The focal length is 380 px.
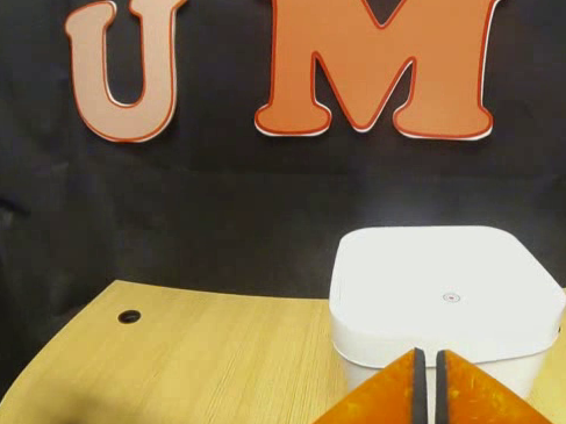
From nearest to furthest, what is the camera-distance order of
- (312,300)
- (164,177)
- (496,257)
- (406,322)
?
(406,322), (496,257), (164,177), (312,300)

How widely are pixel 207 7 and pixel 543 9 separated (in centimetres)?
50.0

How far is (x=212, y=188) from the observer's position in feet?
2.12

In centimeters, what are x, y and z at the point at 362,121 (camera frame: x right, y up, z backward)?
(10.9, 14.8, -51.6)

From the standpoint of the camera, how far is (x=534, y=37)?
0.39 m

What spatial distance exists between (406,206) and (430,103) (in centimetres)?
19.0

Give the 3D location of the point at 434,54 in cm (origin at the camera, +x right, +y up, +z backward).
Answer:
(19.3, 25.0, -44.1)

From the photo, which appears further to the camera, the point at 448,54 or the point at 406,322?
the point at 448,54

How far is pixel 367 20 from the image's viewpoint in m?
0.44

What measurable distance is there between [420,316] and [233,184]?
0.44 meters

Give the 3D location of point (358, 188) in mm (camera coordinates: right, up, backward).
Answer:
(118, 41, -575)

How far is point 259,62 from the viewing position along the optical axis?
0.51m

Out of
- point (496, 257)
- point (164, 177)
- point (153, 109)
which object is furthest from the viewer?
point (164, 177)

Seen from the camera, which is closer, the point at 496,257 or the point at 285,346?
the point at 496,257

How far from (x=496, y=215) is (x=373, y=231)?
0.28 m

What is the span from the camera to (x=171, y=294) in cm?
80.3

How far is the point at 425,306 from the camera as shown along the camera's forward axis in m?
0.26

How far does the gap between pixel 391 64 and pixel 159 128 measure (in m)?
0.39

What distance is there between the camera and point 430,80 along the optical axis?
1.516 ft

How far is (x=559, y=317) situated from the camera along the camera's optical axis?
224mm

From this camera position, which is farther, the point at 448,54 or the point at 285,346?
the point at 285,346

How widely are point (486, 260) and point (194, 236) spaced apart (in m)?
0.54

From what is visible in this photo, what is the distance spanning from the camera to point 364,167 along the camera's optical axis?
555mm
